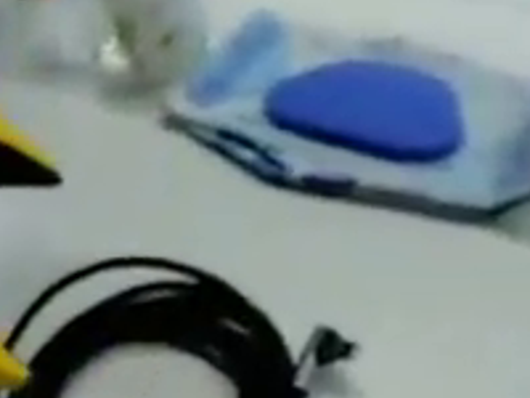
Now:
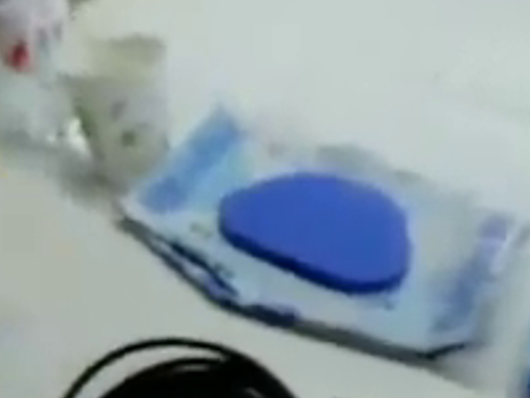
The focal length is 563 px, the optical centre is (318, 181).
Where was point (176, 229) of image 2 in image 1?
[222, 119]
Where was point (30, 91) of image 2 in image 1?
[63, 13]
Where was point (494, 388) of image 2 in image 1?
out of view
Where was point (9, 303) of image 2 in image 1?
[49, 206]
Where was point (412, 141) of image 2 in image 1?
[453, 35]
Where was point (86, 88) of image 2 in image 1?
out of view
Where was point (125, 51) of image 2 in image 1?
out of view
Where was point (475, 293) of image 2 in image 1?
out of view
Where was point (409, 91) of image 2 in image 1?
out of view
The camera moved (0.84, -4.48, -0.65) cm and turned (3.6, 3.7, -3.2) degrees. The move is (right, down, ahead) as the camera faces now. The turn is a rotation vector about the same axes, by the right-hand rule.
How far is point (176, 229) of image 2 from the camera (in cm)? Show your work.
In image 1: (222, 119)
Lens distortion: small
Without the rotation = (222, 119) rotated by (-3.6, -3.7, 3.2) degrees = (187, 148)
Disparity in y = 148 - 229 = -81 px
Pixels from centre = 148 - 181 = -33 px
Depth = (focal length * move down - pixels from centre * move ahead) / disparity = (563 * (-4.48) - (-33) * (-0.65)) / (-81) = (-2522.24 - 21.45) / (-81) = -2543.69 / (-81) = 31.4 cm
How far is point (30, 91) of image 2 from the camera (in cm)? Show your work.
In image 1: (63, 13)
Lens distortion: too large to triangulate
Depth by eye ~ 37.4 cm
